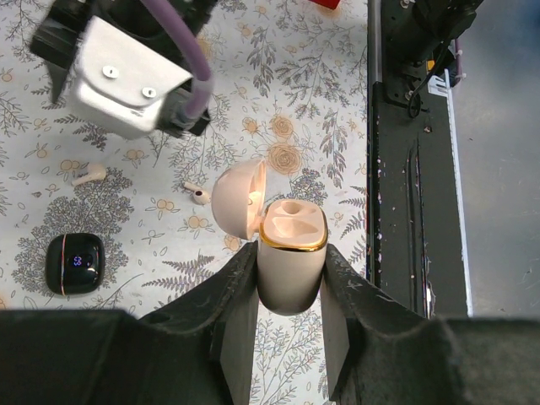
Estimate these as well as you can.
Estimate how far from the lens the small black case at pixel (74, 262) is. 12.5 inches
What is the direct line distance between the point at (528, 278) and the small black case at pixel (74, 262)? 21.1 inches
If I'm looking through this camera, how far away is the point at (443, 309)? 16.3 inches
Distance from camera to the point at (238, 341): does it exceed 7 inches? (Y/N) N
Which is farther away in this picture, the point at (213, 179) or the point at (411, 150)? The point at (411, 150)
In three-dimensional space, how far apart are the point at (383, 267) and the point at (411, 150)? 6.7 inches
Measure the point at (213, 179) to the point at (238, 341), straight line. 12.6 inches
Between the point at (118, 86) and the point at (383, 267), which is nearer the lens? The point at (118, 86)
